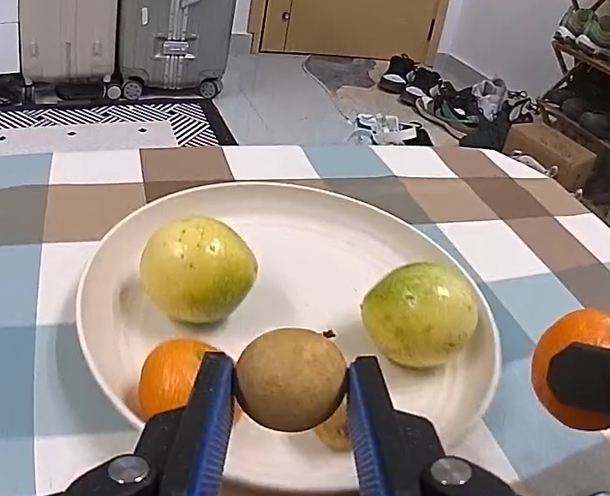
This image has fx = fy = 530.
Query: How distant is the spot at (588,348) from the spot at (564,155) in millimeters? A rough figure will do.
Result: 1381 mm
Query: the depth at the spot at (224,202) in millimeters? A rough figure will do.
Result: 305 mm
Query: If I drew a straight line from the spot at (224,202) to the spot at (438,487), how long would it be in millimeters? A rough figure will do.
Result: 246 mm
Query: How far apart are the spot at (538,128) and the spot at (558,44) in real space, point to point in millimeters? A rough figure will do.
Result: 327 mm
Query: The spot at (538,128) — depth in millimeters? A rough figure will do.
Result: 1445 mm
Query: Depth of the spot at (588,348) from the viewer in millimeters? A rough figure will do.
Result: 137 mm
Query: The spot at (438,487) and the spot at (558,44): which one is nearer to the camera?
Result: the spot at (438,487)
